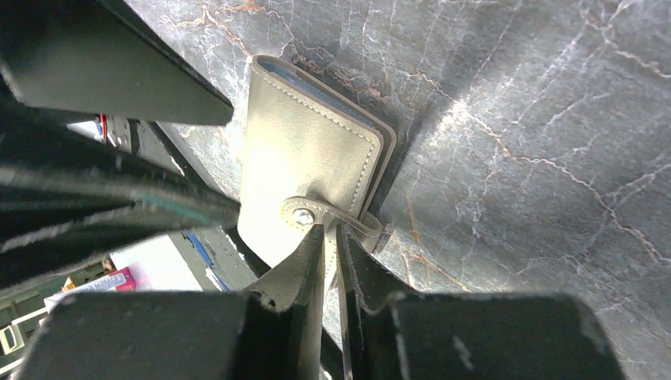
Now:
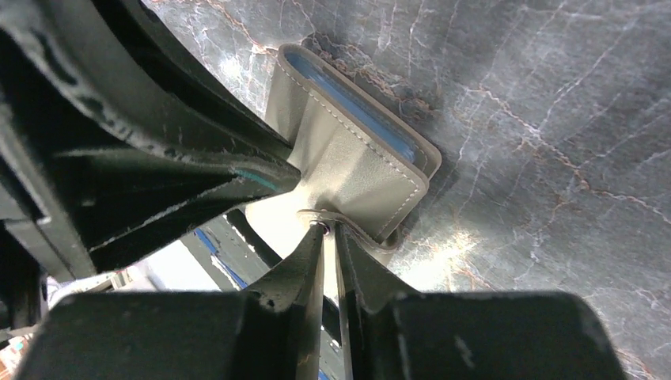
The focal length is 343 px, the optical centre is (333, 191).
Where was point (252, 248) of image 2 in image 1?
[242, 256]
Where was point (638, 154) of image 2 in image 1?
[543, 117]
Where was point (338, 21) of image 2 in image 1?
[310, 28]
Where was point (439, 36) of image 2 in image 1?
[384, 31]
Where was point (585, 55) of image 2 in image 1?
[490, 34]
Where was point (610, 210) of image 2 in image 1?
[529, 175]
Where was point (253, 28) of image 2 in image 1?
[248, 42]
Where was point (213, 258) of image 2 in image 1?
[207, 270]
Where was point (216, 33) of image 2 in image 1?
[220, 49]
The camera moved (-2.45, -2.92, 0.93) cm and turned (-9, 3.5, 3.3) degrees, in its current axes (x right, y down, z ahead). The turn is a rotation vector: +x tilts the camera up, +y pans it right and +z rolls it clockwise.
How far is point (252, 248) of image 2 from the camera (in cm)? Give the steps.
Match in image 1: (242, 256)
Lens distortion: small
Corrected for the turn = (242, 256) rotated by (9, -3.5, -3.3) degrees = (223, 208)
Shift in y = 208 - 248 = -40 px
Pixels from centre = 208 - 191 = 17 px
Depth = (focal length · move down - pixels from centre · move ahead) / shift = (343 · (-2.92) - 17 · 0.93) / (-40) = (-1001.56 - 15.81) / (-40) = -1017.37 / (-40) = 25.4 cm
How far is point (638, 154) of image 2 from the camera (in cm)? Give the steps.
Match in image 1: (543, 117)
Lens distortion: small
Corrected for the turn = (543, 117) rotated by (9, -3.5, -3.3) degrees = (519, 50)
Shift in x = 519 - 638 = -119 px
Pixels from centre = 519 - 333 = 186 px
Depth = (focal length · move right - pixels from centre · move ahead) / shift = (343 · (-2.45) - 186 · 0.93) / (-119) = (-840.35 - 172.98) / (-119) = -1013.33 / (-119) = 8.5 cm
